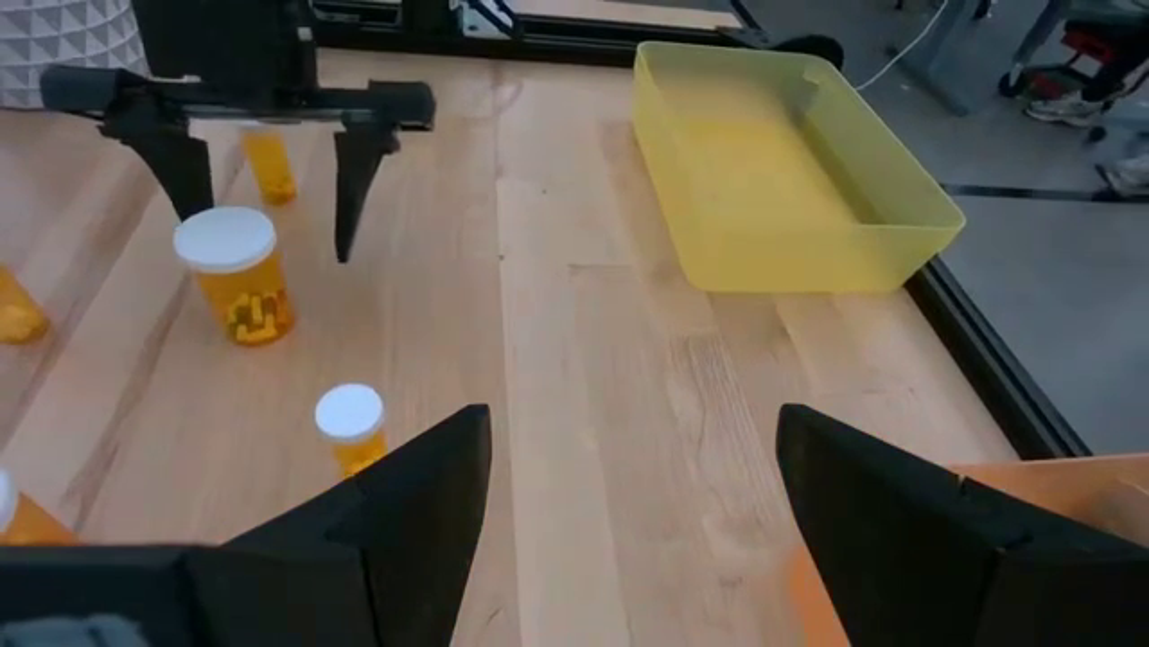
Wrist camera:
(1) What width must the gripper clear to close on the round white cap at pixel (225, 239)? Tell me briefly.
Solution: Approximately 0.046 m.
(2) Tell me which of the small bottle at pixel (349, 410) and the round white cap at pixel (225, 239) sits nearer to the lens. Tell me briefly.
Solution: I'd say the small bottle.
